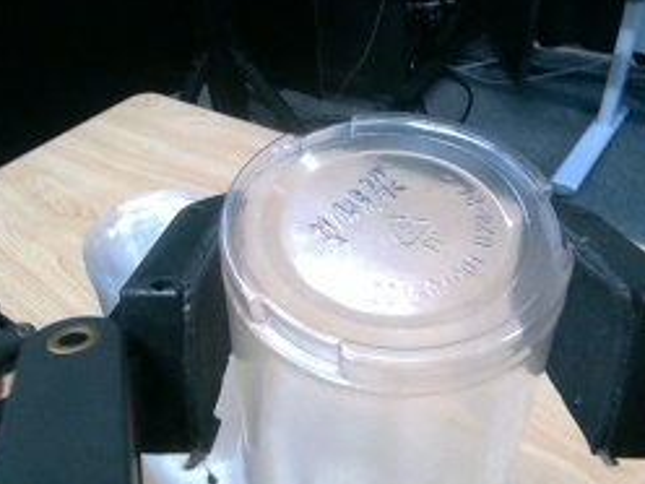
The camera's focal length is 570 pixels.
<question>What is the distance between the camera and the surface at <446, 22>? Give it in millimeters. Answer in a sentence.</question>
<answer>The depth of the surface at <446, 22> is 1844 millimeters.</answer>
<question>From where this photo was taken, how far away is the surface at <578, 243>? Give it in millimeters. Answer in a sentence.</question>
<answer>The surface at <578, 243> sits 86 millimeters from the camera.</answer>
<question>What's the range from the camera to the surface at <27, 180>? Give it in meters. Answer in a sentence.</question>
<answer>The range from the camera to the surface at <27, 180> is 0.559 meters.</answer>
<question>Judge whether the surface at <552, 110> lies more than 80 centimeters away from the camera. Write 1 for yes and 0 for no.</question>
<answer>1</answer>
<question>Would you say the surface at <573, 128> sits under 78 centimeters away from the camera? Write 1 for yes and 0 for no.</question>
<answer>0</answer>
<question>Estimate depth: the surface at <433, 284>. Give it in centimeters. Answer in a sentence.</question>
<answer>The surface at <433, 284> sits 8.1 centimeters from the camera.</answer>
